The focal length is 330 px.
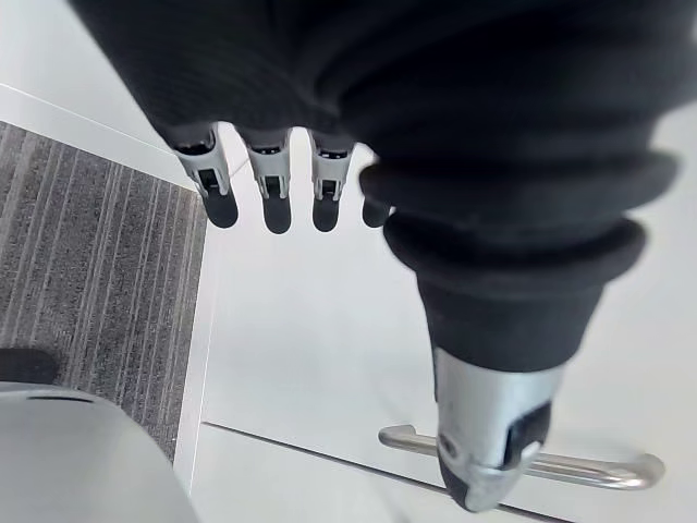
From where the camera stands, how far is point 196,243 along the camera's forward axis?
0.607 meters

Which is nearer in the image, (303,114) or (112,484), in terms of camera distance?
(303,114)

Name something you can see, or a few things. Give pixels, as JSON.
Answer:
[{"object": "cabinet handle", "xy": [587, 469]}]

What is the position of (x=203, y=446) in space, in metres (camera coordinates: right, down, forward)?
(-0.260, 0.293, 0.553)

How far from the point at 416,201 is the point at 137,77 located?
62mm

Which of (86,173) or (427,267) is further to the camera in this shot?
(86,173)

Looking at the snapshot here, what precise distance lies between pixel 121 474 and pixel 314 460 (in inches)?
7.59

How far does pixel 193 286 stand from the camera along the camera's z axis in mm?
591

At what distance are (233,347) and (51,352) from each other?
233mm

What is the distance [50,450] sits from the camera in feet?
0.480

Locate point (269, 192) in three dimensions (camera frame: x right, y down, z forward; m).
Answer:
(-0.046, -0.041, 0.172)

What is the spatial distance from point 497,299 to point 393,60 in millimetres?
44

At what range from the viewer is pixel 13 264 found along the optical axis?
436mm

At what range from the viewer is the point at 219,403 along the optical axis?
50.7 cm

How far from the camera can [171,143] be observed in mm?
113

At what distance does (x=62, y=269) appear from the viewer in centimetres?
47.0

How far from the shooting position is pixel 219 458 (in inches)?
19.10

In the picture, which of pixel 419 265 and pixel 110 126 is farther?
pixel 110 126
